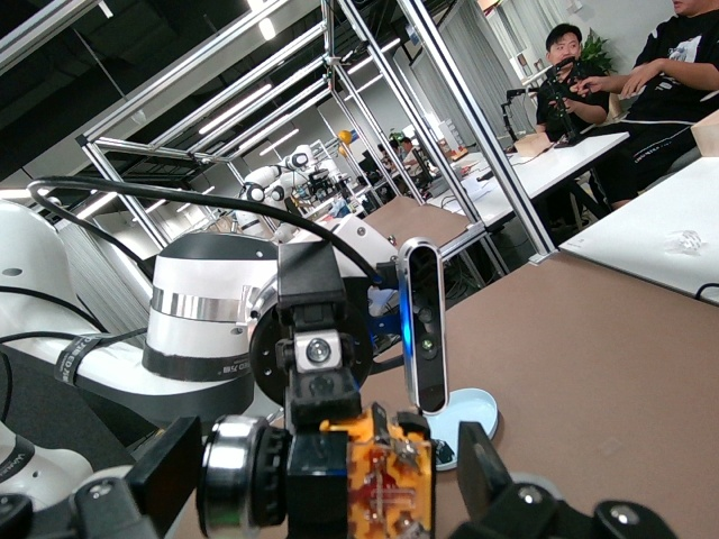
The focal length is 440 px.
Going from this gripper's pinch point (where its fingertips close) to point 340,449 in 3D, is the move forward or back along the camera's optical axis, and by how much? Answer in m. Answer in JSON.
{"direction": "back", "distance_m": 0.027}

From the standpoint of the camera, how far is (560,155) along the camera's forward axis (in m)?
2.134

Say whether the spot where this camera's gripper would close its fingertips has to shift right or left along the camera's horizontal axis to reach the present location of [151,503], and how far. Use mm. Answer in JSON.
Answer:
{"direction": "left", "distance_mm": 45}

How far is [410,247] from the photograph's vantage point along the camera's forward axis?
227mm

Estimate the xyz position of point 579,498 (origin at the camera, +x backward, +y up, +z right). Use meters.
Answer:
(-0.551, -0.290, 0.278)

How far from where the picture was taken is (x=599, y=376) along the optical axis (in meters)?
0.710

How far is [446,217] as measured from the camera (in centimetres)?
235.4

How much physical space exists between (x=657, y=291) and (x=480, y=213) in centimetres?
127.7

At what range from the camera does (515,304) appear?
108.4 centimetres

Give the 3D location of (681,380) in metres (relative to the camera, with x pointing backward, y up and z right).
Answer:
(-0.614, -0.155, 0.455)

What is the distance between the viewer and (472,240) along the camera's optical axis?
6.308 ft

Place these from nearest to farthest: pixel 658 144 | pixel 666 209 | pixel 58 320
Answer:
pixel 58 320 < pixel 666 209 < pixel 658 144

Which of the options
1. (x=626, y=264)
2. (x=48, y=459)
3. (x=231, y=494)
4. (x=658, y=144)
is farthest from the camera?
(x=658, y=144)

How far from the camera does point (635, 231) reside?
41.03 inches

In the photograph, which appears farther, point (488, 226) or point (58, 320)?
point (488, 226)

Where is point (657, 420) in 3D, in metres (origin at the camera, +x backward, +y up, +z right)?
(-0.582, -0.202, 0.400)

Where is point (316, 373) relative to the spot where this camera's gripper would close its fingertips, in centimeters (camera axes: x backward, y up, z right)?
(-0.1, 2.1, -0.7)

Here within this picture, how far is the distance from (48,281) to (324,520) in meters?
0.427

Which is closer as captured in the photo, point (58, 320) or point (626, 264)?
point (58, 320)

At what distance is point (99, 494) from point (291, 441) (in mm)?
58

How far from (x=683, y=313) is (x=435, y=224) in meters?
1.692

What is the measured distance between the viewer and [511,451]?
0.679m

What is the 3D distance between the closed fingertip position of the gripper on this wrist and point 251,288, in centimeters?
17.1

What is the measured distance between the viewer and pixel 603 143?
190.3 centimetres

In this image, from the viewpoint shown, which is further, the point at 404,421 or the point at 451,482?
the point at 451,482

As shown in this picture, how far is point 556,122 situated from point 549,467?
6.956 feet

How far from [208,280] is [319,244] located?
0.407ft
